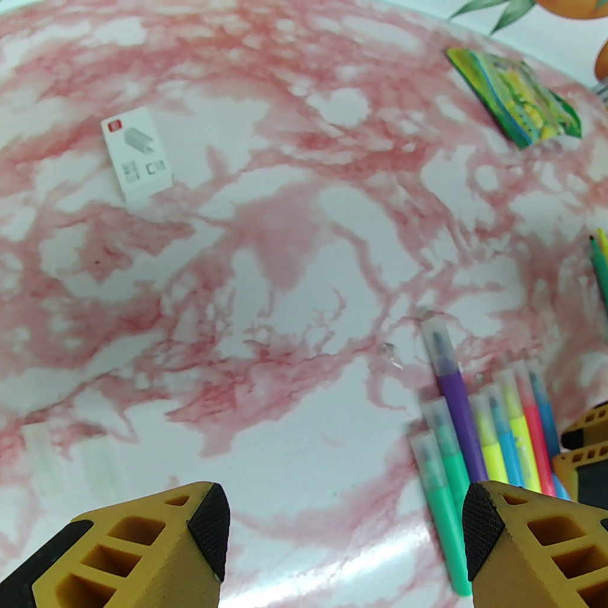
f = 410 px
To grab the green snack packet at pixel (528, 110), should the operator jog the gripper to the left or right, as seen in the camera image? right
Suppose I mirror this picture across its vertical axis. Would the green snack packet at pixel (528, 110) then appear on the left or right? left
